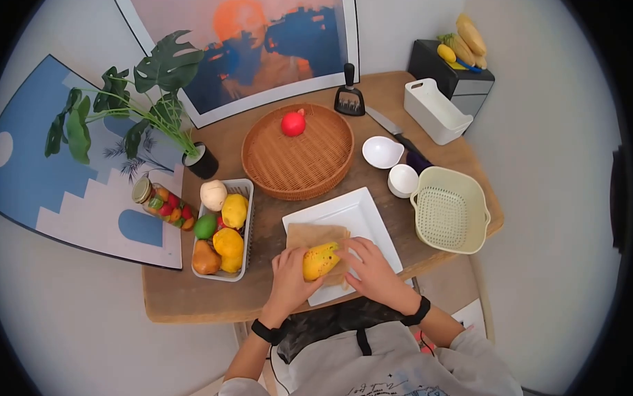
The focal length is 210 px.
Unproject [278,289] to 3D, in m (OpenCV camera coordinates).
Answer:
(-0.073, 0.181, 0.388)

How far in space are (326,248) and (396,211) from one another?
0.742 ft

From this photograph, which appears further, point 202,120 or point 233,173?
point 202,120

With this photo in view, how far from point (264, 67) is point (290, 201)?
1.559ft

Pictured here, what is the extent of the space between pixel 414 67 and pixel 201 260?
1.020m

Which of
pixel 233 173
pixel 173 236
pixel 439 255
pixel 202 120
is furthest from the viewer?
pixel 202 120

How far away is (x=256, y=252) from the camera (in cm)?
53.6

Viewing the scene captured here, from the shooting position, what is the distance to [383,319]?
48.8 cm

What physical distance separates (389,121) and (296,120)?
30.9 centimetres

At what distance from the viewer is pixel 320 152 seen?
24.93 inches

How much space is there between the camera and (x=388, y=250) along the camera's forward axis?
486mm

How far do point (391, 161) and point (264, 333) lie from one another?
52.6 centimetres

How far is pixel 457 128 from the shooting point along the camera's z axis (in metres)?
0.548

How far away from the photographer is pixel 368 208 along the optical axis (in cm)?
52.8

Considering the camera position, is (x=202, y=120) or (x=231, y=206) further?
(x=202, y=120)

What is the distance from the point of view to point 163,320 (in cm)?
46.3

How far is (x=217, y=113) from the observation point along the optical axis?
0.729 metres

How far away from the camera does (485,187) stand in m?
0.537

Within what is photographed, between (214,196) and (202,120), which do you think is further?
(202,120)

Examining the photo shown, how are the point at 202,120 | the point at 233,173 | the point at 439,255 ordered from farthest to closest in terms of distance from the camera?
1. the point at 202,120
2. the point at 233,173
3. the point at 439,255

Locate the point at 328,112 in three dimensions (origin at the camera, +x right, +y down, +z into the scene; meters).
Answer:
(0.045, -0.292, 0.681)

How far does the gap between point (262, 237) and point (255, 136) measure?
1.134 feet

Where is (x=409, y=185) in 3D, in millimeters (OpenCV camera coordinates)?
(241, -31, 513)
